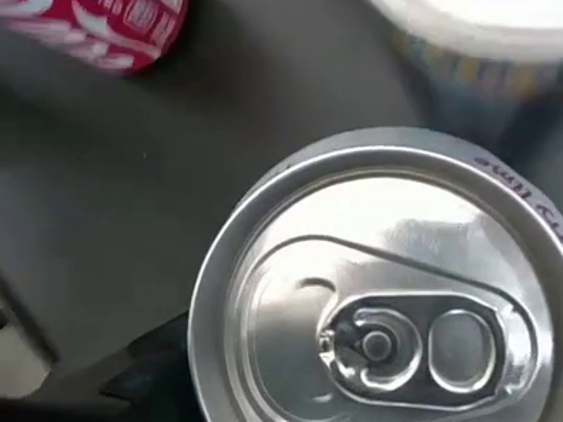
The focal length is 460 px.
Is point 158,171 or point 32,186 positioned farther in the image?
point 32,186

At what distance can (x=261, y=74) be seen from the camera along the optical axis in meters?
0.211

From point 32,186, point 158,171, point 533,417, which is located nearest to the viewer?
point 533,417

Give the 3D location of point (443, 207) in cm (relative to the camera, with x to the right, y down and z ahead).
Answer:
(2.3, -0.1, 6.3)

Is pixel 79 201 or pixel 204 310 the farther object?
pixel 79 201

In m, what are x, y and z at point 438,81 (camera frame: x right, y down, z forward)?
(0.063, -0.052, 0.180)

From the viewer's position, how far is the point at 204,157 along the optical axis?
0.723ft

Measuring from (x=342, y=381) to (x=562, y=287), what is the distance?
1.31 inches

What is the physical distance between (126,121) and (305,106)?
0.309 ft

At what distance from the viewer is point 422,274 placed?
0.206 feet

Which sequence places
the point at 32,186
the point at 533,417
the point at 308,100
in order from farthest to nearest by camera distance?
the point at 32,186, the point at 308,100, the point at 533,417

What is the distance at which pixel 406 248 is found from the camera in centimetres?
6.4

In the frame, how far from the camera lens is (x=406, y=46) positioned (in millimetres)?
185

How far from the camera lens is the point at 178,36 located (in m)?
0.229

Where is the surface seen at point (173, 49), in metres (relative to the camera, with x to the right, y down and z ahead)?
(-0.051, -0.077, 0.230)

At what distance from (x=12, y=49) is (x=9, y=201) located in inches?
3.27

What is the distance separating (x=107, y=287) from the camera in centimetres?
23.9

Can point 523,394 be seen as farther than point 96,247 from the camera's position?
No

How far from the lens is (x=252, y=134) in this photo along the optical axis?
0.211 metres

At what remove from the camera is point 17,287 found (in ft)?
0.861

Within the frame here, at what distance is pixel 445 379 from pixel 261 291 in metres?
0.030
